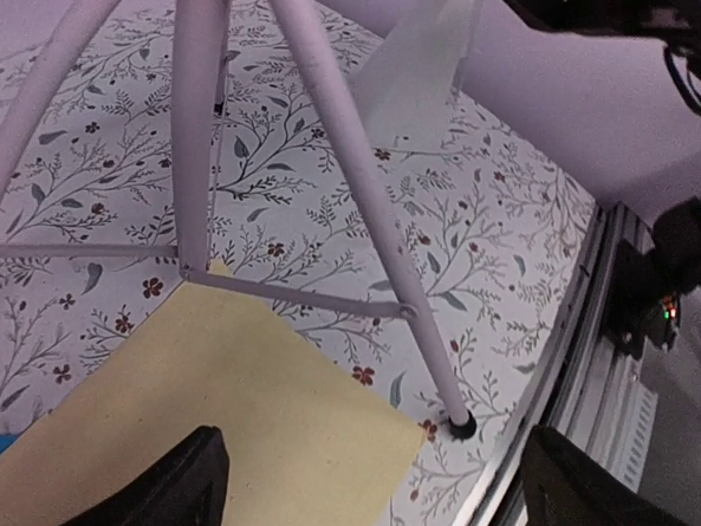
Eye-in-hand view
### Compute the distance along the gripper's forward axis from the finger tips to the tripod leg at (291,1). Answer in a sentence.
Moving straight along its axis, the tool tip reaches the level of the tripod leg at (291,1) after 6.4 cm.

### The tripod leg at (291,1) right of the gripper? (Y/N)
N

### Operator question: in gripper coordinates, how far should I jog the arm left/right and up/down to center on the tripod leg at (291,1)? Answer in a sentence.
The alignment correction needed for the tripod leg at (291,1) in the gripper frame is 2.6 cm to the left and 10.9 cm up.

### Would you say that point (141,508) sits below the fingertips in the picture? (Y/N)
Y.

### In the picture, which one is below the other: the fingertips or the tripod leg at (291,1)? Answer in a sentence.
The fingertips appear below the tripod leg at (291,1) in the picture.

